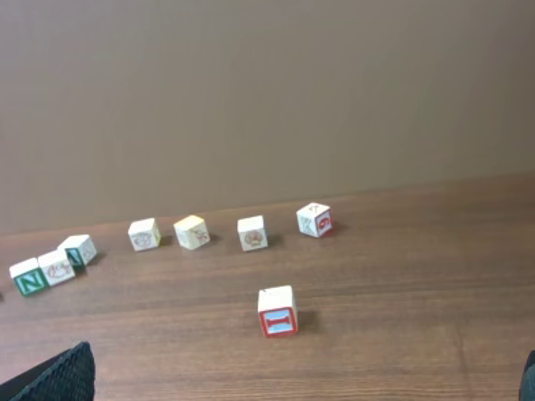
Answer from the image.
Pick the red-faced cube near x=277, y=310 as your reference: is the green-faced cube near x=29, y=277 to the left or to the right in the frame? left
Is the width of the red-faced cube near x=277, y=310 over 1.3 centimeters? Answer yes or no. yes
